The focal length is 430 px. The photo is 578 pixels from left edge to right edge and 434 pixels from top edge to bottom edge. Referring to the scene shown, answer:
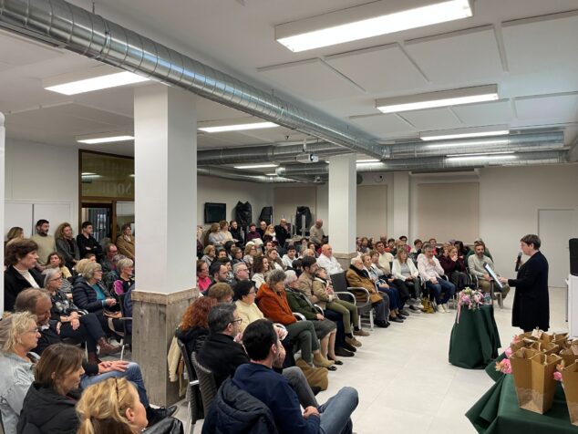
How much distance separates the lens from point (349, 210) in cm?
776

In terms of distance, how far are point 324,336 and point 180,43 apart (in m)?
3.12

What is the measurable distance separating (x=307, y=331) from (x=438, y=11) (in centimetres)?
294

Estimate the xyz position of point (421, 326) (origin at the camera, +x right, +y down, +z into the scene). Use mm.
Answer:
(1938, 1605, 6234)

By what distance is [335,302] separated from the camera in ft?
17.3

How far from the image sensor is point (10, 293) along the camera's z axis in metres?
3.61

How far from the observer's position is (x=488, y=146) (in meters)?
7.32

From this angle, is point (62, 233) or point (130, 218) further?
point (130, 218)

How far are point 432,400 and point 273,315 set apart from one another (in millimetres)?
1620

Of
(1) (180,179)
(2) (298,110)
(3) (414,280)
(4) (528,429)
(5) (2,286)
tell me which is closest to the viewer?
(4) (528,429)

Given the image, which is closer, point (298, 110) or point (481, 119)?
point (298, 110)

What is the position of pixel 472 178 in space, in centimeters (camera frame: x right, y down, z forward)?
(476, -100, 1106)

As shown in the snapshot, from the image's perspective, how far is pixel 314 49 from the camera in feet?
11.3

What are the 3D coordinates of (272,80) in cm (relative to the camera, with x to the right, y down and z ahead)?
(-17, -137, 428)

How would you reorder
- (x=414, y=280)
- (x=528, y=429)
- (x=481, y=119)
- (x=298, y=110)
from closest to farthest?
(x=528, y=429) → (x=298, y=110) → (x=481, y=119) → (x=414, y=280)

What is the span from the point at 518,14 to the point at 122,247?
7.04 meters

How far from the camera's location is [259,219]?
14.1 m

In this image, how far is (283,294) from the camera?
4445mm

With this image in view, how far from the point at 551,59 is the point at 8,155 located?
26.5 ft

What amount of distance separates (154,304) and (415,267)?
509 centimetres

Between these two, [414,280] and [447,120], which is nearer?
[447,120]

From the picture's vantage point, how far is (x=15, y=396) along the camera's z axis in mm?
2176

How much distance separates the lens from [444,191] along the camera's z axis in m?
11.4
